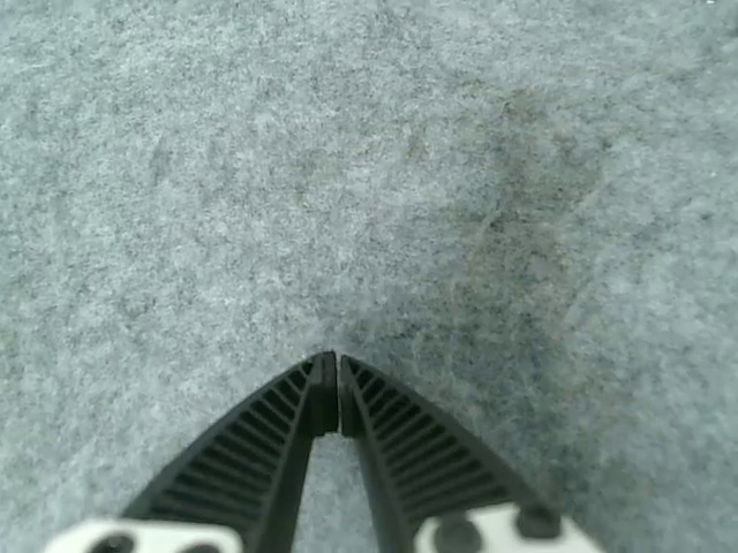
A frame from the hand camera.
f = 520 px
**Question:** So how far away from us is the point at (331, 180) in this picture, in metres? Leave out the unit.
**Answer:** 0.18

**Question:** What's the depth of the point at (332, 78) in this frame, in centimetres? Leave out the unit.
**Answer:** 19

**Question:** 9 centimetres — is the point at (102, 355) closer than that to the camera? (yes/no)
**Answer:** No

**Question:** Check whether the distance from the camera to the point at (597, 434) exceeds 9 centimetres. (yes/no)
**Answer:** Yes

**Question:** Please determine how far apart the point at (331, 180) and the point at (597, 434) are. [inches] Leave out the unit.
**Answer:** 4

